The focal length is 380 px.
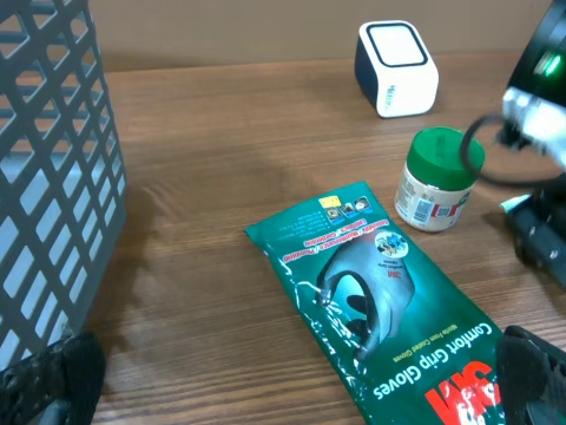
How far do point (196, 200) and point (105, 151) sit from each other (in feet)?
0.390

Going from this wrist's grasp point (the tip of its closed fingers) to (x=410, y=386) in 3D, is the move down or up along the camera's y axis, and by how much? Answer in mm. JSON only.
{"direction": "down", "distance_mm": 87}

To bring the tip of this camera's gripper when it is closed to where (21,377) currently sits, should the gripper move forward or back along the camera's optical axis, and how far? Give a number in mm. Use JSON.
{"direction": "back", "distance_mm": 25}

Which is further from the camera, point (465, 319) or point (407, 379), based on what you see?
point (465, 319)

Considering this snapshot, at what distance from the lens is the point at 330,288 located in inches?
12.34

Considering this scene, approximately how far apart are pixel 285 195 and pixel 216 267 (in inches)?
4.50

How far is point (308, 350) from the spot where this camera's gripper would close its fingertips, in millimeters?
213

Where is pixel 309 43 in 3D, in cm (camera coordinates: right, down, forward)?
(4.5, -28.0, 63.1)

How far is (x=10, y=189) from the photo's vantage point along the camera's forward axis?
18.9 centimetres

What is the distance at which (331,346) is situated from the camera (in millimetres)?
282

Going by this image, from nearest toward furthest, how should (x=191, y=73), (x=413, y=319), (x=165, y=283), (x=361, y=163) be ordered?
(x=413, y=319) → (x=165, y=283) → (x=361, y=163) → (x=191, y=73)

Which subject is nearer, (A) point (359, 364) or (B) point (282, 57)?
(A) point (359, 364)

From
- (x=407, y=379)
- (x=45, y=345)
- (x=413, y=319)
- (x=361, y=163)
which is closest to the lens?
(x=45, y=345)

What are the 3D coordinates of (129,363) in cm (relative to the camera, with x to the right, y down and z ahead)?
(-11.4, 11.1, 28.8)

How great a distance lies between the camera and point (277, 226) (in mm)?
359

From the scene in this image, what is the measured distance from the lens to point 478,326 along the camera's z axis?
0.293m

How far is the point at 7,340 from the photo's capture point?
196mm

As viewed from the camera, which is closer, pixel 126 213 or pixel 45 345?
pixel 45 345

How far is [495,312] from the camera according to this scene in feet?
1.039

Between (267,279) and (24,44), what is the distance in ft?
0.766

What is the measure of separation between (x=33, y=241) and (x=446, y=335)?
0.281 m

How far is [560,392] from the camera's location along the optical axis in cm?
6.8

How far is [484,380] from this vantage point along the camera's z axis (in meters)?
0.263

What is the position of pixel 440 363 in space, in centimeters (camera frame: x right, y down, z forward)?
(11.4, 10.9, 27.1)

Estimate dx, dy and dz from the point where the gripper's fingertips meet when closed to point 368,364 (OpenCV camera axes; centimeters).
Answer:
(5.8, 7.5, 17.6)

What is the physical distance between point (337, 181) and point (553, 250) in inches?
8.83

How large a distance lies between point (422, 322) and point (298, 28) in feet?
1.649
